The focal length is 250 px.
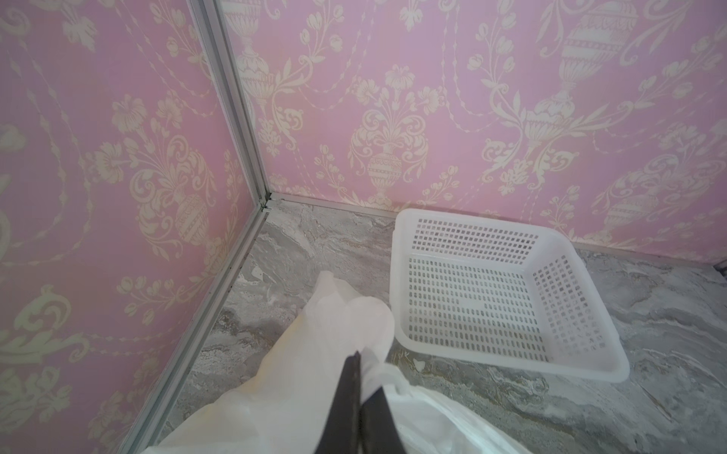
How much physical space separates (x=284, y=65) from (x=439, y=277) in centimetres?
50.5

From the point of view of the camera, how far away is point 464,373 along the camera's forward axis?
17.57 inches

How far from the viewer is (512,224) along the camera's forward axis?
1.710ft

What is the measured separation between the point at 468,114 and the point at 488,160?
113mm

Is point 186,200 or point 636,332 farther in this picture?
point 636,332

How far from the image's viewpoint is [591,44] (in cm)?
38.2

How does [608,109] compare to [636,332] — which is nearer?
[608,109]

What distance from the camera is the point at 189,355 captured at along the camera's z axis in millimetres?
445

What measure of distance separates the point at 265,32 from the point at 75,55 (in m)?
0.264

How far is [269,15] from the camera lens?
0.425 meters

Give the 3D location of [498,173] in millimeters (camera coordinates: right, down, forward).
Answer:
(302, -101, 559)

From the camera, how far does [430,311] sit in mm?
509

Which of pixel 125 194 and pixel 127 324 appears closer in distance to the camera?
pixel 125 194

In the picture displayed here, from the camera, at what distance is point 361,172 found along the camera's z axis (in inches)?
24.47

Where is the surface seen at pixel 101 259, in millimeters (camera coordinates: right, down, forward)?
(-330, 44, 325)

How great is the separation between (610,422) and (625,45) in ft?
1.807

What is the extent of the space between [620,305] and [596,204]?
207mm

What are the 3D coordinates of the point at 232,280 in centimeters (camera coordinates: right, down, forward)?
(-26.7, 11.4, 53.3)

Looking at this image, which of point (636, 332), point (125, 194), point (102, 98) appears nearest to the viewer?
point (102, 98)

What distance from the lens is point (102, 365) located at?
1.139ft

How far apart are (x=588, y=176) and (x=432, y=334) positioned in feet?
1.462

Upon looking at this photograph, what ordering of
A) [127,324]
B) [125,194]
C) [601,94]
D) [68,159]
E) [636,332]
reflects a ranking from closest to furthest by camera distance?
1. [68,159]
2. [125,194]
3. [127,324]
4. [601,94]
5. [636,332]

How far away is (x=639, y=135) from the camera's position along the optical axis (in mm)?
458
